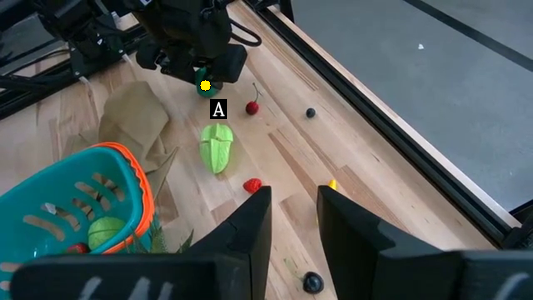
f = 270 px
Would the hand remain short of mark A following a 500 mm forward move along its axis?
no
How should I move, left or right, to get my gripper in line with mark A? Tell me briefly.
The answer is left.
